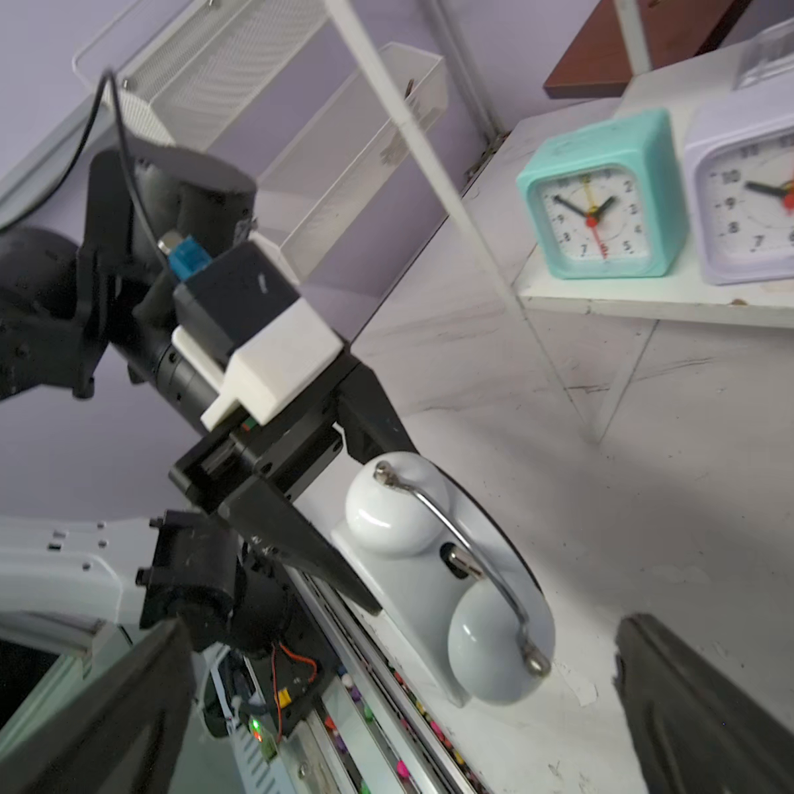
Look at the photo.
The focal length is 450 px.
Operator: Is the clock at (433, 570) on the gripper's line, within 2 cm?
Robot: nope
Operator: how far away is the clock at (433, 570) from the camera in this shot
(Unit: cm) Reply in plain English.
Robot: Its depth is about 15.0 cm.
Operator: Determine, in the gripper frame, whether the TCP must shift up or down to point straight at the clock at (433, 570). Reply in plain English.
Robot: It's down.
